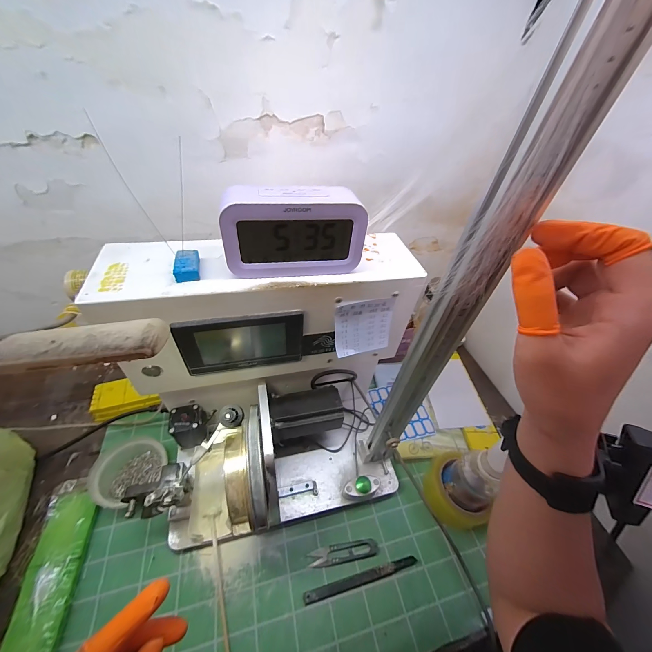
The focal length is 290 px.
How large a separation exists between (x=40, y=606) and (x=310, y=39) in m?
0.789

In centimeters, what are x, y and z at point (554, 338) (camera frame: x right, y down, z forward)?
(13.9, 0.8, 17.3)

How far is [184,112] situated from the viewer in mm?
389

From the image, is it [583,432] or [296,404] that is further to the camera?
[296,404]

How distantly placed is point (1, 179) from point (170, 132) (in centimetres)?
23.1

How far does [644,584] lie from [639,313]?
0.530 metres

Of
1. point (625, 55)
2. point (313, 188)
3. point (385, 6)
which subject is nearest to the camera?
point (625, 55)

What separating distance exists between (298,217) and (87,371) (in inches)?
24.65

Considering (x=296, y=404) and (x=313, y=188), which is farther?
(x=296, y=404)

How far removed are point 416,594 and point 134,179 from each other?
0.719m

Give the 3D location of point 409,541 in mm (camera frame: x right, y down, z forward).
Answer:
(126, 327, 432)

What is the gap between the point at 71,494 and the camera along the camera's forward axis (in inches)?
17.00

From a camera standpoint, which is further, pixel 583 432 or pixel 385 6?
pixel 385 6

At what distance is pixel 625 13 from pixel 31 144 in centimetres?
57.3

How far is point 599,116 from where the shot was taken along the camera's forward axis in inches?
5.99

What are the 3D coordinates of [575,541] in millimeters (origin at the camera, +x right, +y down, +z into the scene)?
(200, 173, 229)

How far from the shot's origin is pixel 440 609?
381mm

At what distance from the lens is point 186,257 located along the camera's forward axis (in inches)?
11.47

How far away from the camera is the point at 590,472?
210 mm

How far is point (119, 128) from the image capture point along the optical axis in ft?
1.244

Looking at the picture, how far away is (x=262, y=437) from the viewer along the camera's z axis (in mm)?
320

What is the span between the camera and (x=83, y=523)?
1.359 feet

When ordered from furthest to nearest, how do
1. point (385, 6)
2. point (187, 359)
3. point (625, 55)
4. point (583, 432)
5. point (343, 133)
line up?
1. point (343, 133)
2. point (385, 6)
3. point (187, 359)
4. point (583, 432)
5. point (625, 55)
